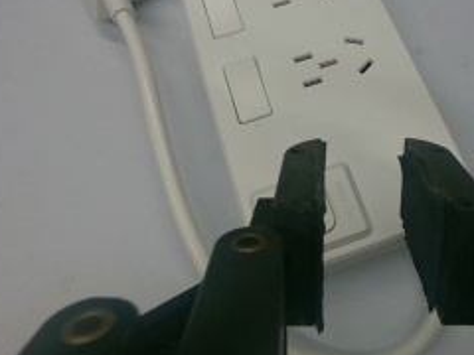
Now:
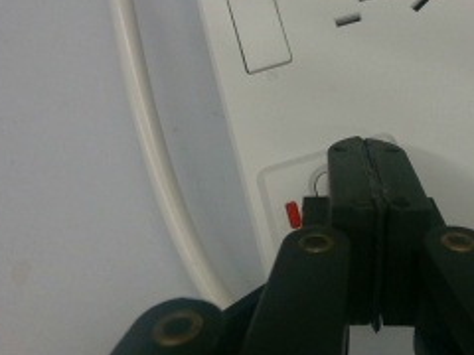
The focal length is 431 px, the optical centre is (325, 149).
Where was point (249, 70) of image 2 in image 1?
[241, 121]
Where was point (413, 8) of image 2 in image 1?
[360, 72]
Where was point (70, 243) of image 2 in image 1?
[104, 259]
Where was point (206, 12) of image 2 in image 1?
[208, 81]
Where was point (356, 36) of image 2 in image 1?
[318, 94]
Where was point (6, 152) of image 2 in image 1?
[54, 192]
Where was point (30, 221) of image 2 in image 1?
[73, 244]
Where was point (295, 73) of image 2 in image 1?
[274, 122]
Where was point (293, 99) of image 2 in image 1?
[273, 141]
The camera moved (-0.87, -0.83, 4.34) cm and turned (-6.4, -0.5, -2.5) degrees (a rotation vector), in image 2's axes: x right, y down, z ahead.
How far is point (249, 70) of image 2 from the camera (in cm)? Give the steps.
In image 1: (241, 121)
Lens distortion: small
Corrected for the turn = (241, 121) rotated by (6.4, 0.5, 2.5) degrees = (246, 69)
Shift in x = 246 - 249 = -3 px, too small to triangulate
Depth: about 12.4 cm
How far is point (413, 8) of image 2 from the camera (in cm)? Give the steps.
In image 1: (360, 72)
Lens distortion: small
Corrected for the turn = (360, 72) rotated by (6.4, 0.5, 2.5) degrees = (369, 23)
Shift in x = 369 - 413 = -44 px
Pixels from centre = 369 - 325 = 44 px
Depth = (focal length * move right - pixels from centre * move ahead) / shift = (431 * (-0.87) - 44 * 4.34) / (-44) = (-374.97 - 190.96) / (-44) = -565.93 / (-44) = 12.9 cm
